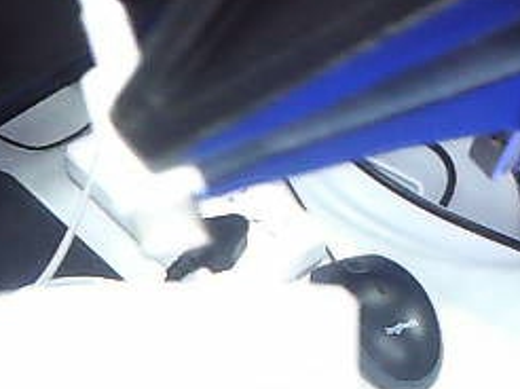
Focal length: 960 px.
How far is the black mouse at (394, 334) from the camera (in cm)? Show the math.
Physical size ≈ 9.3 cm
Edge pixels: (353, 258), (424, 388)
Size in pixels = √((424 - 353)² + (388 - 258)²) = 148 px
Distance from the camera = focal length × physical size / size in pixels = 960 × 9.3 / 148 = 60.3 cm
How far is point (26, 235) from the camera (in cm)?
61.9
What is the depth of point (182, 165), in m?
0.11
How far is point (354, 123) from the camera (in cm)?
11.6
